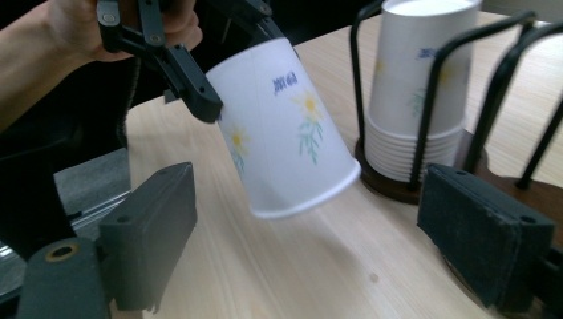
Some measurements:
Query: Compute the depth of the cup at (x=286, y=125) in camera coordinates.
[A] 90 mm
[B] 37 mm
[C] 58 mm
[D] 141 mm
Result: D
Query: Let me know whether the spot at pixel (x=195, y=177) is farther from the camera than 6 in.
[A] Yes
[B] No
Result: A
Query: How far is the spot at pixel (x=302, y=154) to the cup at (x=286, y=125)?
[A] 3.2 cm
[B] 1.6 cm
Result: B
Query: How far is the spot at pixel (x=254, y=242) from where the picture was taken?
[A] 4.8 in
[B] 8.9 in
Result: B
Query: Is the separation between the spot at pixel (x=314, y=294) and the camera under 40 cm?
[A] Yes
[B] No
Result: A
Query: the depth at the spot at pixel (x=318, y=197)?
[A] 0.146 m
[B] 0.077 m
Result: A
